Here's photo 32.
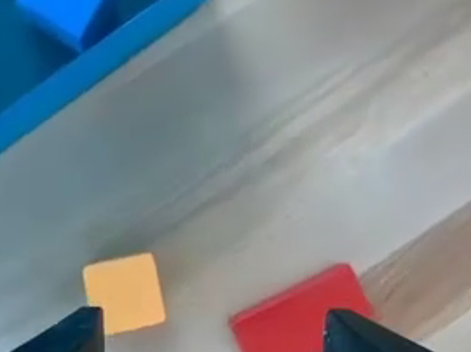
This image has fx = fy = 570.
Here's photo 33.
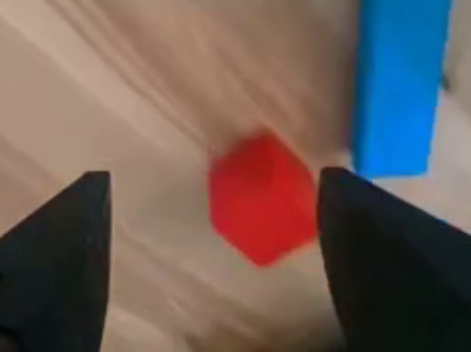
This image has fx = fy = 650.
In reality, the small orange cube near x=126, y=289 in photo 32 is 3.0 cm wide.
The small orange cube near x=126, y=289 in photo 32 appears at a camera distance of 23.1 cm.
